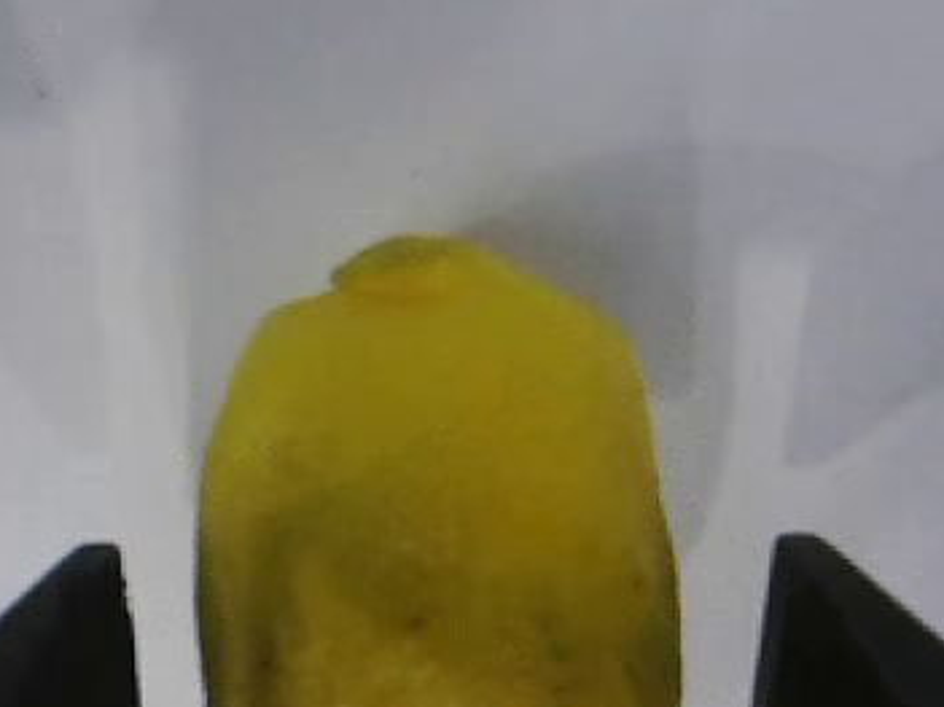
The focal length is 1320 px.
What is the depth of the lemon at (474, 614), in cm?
10.7
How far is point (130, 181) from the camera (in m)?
0.129
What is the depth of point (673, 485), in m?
0.140
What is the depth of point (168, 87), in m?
0.127
